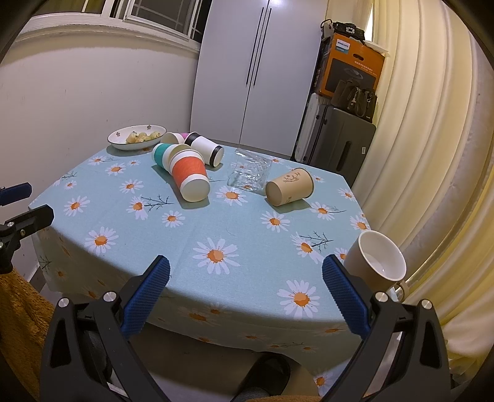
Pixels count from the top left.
To grasp the beige cup at <294, 186>, the gripper must open about 0.055 m.
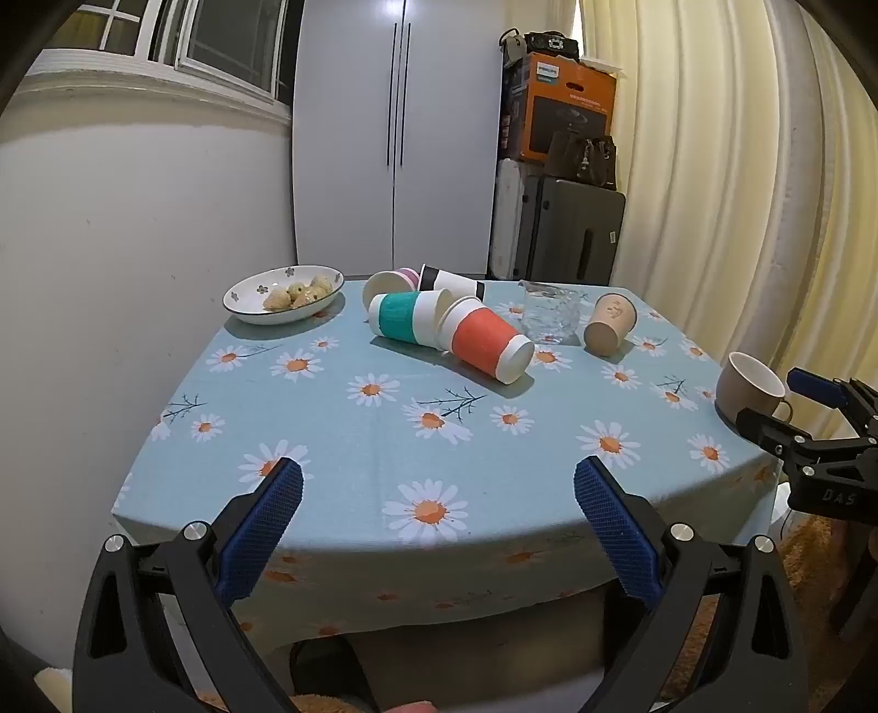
To grasp the teal-banded cup at <398, 315>, the gripper must open about 0.059 m.
